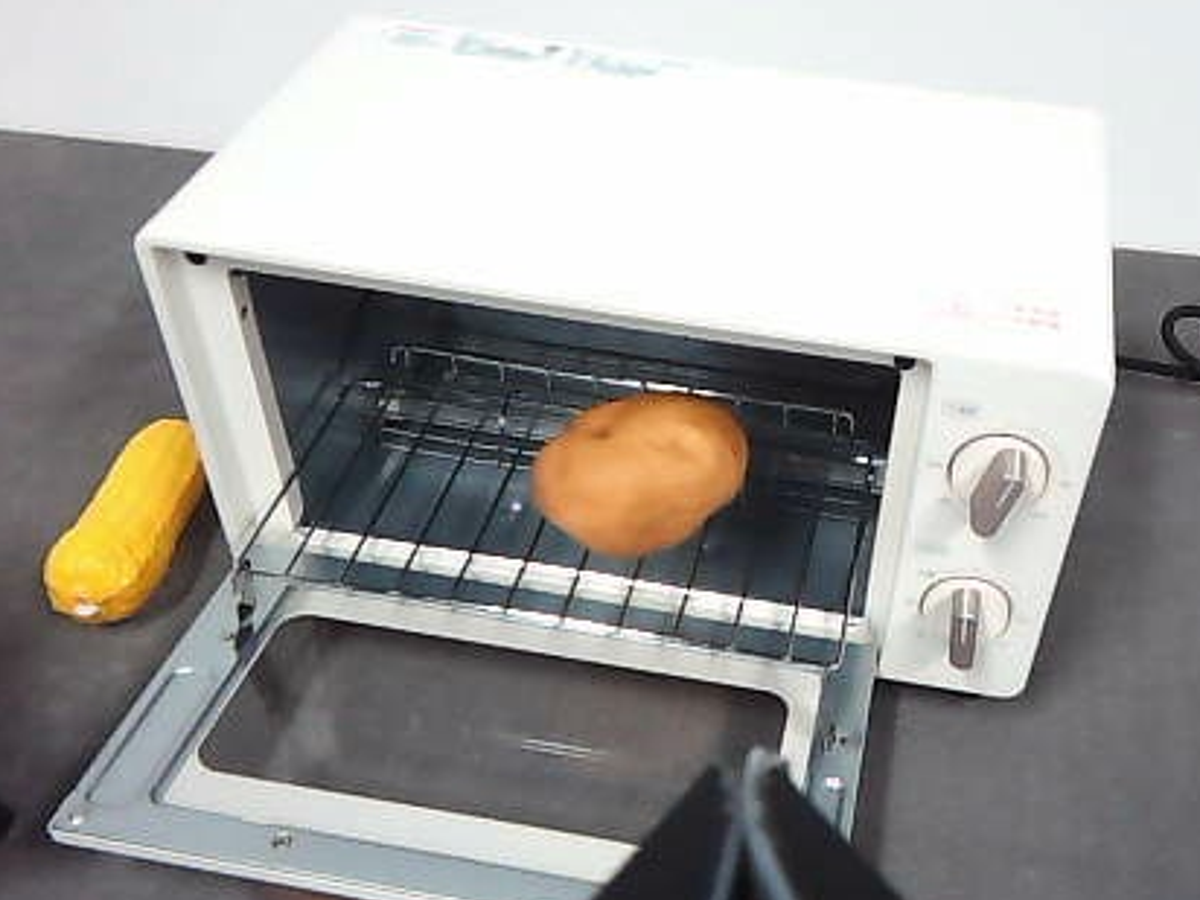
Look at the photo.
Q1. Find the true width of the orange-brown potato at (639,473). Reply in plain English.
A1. Looks like 63mm.

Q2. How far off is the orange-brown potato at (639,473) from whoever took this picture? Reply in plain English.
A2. 514mm from the camera.

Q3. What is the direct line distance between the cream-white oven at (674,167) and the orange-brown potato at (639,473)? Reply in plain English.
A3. Around 128mm, point to point.

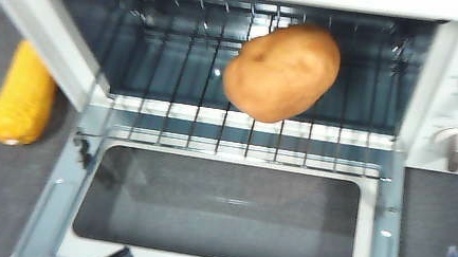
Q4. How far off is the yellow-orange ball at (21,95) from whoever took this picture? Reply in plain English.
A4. 432mm from the camera.

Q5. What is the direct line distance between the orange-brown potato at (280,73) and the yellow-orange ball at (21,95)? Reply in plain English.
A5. Around 257mm, point to point.

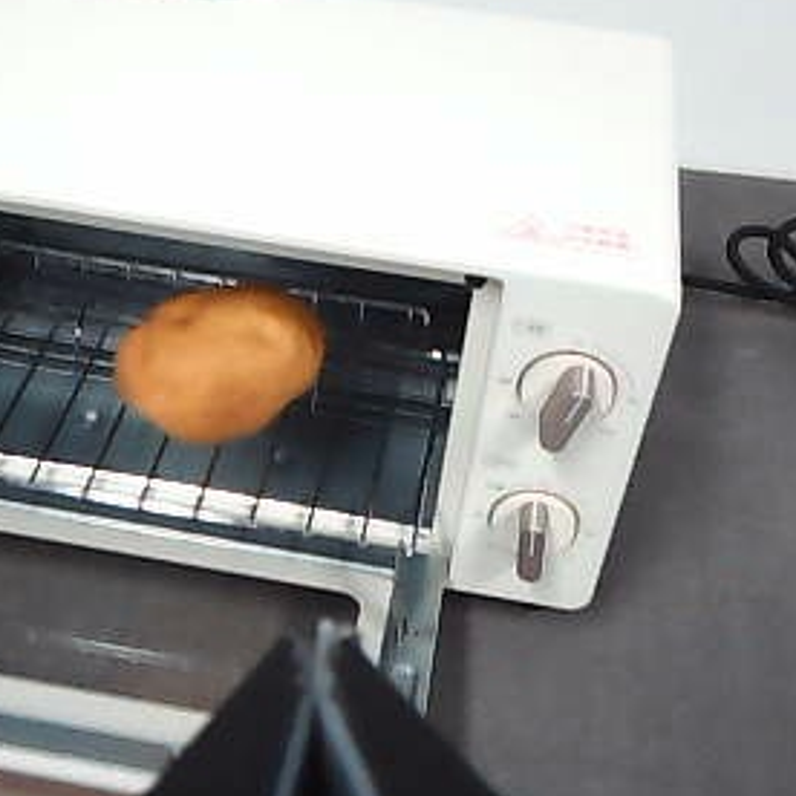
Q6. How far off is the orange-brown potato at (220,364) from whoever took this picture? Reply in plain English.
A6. 518mm from the camera.

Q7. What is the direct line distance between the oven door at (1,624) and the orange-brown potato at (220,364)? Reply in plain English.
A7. Around 164mm, point to point.

